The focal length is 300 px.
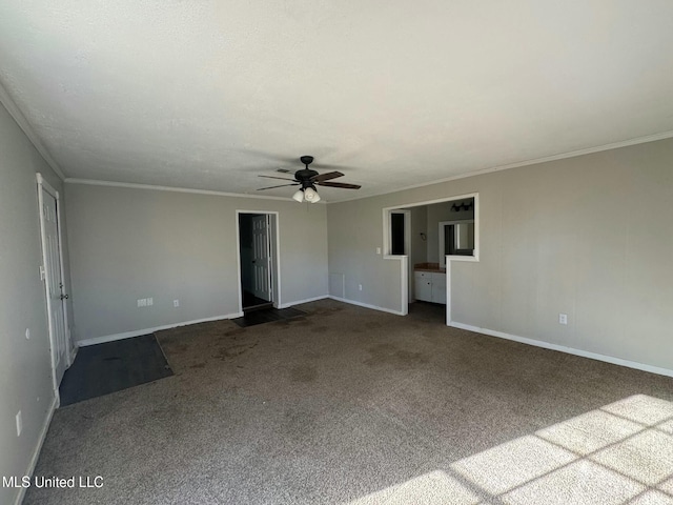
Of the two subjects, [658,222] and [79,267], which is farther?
[79,267]

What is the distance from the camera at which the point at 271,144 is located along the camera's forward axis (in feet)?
9.68

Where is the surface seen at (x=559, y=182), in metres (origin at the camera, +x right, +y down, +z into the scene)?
(2.75, -0.86, 3.64)

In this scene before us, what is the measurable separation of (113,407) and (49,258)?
1665 millimetres

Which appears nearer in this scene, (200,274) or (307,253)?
(200,274)

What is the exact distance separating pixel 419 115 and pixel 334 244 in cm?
482

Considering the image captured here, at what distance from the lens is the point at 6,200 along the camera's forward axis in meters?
1.88

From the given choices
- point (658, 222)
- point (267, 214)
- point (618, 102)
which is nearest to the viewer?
point (618, 102)

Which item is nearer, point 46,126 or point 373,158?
point 46,126

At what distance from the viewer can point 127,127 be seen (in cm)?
248

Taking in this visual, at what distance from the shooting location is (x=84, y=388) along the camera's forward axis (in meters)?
3.06

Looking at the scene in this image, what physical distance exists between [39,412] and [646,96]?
5.04m

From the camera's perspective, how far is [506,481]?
5.85 feet

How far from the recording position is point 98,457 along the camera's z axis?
2.07 metres

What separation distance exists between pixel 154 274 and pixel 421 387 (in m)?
4.44

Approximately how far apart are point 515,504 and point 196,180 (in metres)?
4.94

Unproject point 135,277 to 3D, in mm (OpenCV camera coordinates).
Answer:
(-3213, 394, 4723)

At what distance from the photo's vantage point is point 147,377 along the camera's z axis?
129 inches

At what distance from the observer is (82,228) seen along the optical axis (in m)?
4.29

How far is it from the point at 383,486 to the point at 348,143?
2.77 m

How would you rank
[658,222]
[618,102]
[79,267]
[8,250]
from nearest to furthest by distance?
[8,250] → [618,102] → [658,222] → [79,267]

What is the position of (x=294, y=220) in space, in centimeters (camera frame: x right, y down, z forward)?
(-93, -72, 662)

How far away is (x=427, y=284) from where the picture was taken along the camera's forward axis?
6473mm
